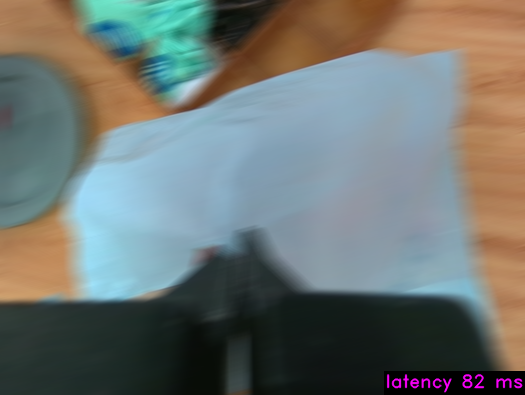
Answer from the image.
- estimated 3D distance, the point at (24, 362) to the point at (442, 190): 40.7 cm
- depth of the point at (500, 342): 37.4 cm
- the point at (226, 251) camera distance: 11.6 cm
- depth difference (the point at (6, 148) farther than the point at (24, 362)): 39.8 cm
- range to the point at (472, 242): 38.4 cm
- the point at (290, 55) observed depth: 41.3 cm
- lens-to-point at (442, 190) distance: 37.9 cm
